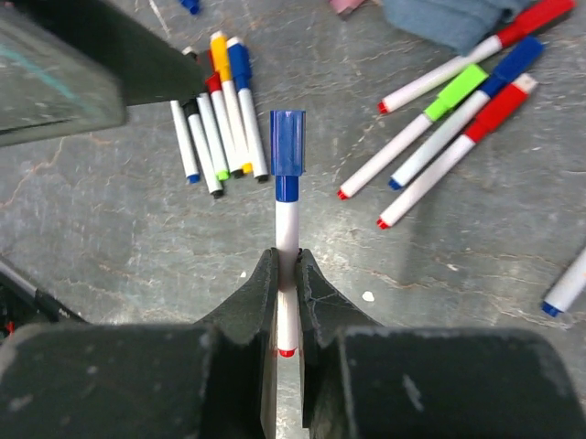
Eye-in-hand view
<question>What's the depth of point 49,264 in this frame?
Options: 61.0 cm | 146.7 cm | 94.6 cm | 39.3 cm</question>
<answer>39.3 cm</answer>
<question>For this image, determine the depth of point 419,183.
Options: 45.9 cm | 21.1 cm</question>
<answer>21.1 cm</answer>
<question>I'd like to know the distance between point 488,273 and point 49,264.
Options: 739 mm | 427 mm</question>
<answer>427 mm</answer>
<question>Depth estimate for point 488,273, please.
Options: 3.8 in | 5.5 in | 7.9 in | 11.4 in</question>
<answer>7.9 in</answer>
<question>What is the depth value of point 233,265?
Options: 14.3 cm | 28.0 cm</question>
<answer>28.0 cm</answer>
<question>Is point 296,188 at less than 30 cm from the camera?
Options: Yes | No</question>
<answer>Yes</answer>
